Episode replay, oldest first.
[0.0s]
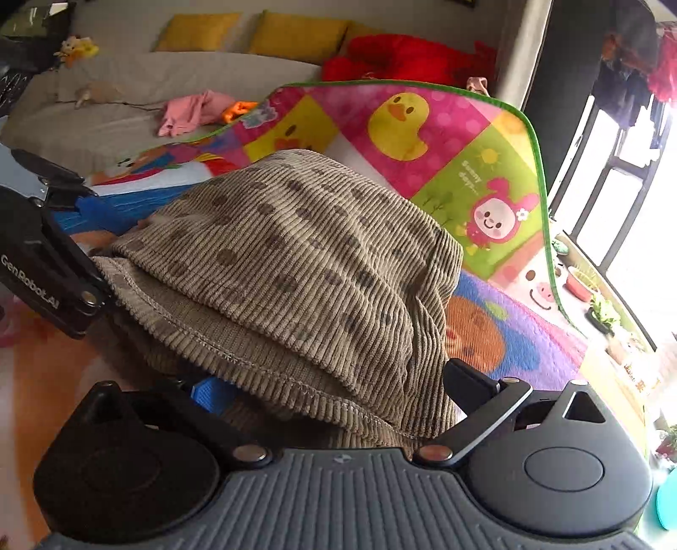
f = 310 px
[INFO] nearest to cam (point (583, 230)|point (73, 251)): Point (73, 251).
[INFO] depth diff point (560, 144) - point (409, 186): 12 inches.
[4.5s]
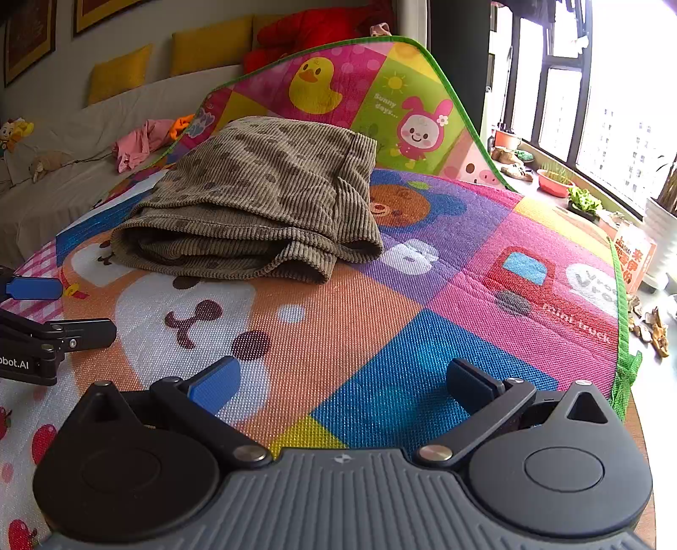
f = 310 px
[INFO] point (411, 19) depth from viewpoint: 26 inches.
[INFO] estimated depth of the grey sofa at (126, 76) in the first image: 41 inches.
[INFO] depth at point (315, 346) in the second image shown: 7 inches.
